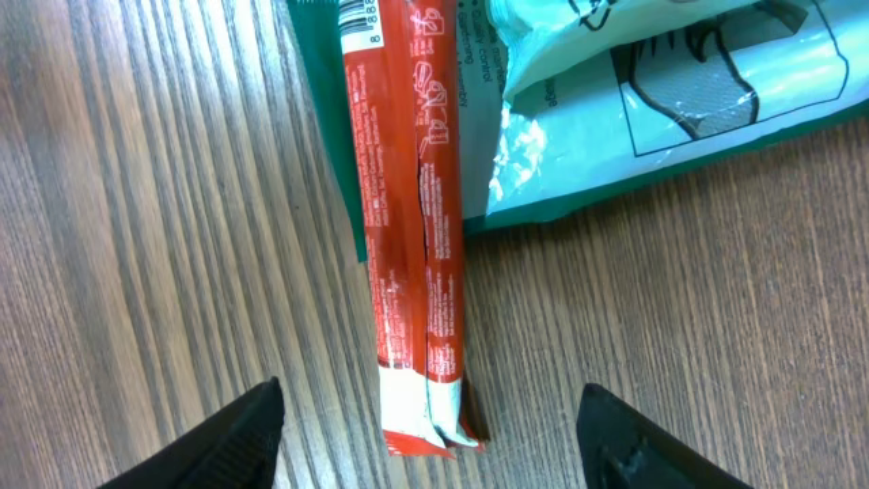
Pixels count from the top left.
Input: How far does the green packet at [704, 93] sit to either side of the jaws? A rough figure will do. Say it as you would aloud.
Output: right by six centimetres
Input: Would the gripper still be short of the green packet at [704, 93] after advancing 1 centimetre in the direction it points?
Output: yes
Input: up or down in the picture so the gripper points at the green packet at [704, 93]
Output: up
